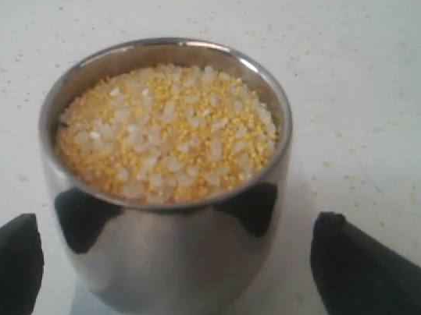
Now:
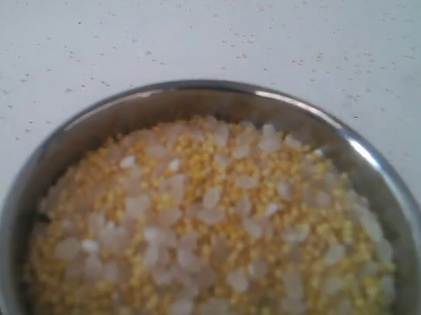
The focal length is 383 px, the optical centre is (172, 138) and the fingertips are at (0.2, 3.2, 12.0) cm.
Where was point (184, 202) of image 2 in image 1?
[152, 111]
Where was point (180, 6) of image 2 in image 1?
out of view
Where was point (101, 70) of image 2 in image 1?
[83, 48]
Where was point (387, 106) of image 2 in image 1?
[321, 64]
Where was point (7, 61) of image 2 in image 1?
[1, 44]
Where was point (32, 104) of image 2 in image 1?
[27, 78]
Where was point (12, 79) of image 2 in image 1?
[8, 59]
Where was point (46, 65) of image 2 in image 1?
[35, 45]
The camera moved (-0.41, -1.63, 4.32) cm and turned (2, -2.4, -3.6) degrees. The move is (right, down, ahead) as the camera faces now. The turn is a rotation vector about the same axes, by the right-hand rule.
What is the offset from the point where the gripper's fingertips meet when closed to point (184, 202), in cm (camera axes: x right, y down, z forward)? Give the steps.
Same point in image 1: (152, 111)
Lens distortion: small
Without the rotation = (152, 111) rotated by (-2, 2.4, 3.6) degrees = (169, 124)
Shift in y = 124 - 202 = -78 px
Pixels from centre = 124 - 138 = -14 px
Depth = (focal length * move down - pixels from centre * move ahead) / shift = (383 * (-1.63) - (-14) * 4.32) / (-78) = (-624.29 - (-60.48)) / (-78) = -563.81 / (-78) = 7.2 cm
Right of the camera = (x - centre x) * depth / focal length = (184 - 172) * 7.2 / 383 = 0.2 cm
Down from the camera = (y - centre y) * depth / focal length = (202 - 138) * 7.2 / 383 = 1.2 cm
From the fingertips = (right, down, depth) - fingertips = (0.2, 1.2, 7.2) - (0.2, 3.2, 12.0) = (0.0, -2.0, -4.8) cm
Is that point where the fingertips would close? no
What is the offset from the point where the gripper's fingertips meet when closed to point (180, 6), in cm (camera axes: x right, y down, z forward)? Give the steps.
Same point in image 1: out of view, so can't triangulate
Estimated depth: about 29.5 cm
Right of the camera = (x - centre x) * depth / focal length = (180 - 172) * 29.5 / 383 = 0.6 cm
Down from the camera = (y - centre y) * depth / focal length = (6 - 138) * 29.5 / 383 = -10.2 cm
From the fingertips = (right, down, depth) - fingertips = (0.6, -10.2, 29.5) - (0.2, 3.2, 12.0) = (0.4, -13.4, 17.5) cm
Is that point where the fingertips would close? no
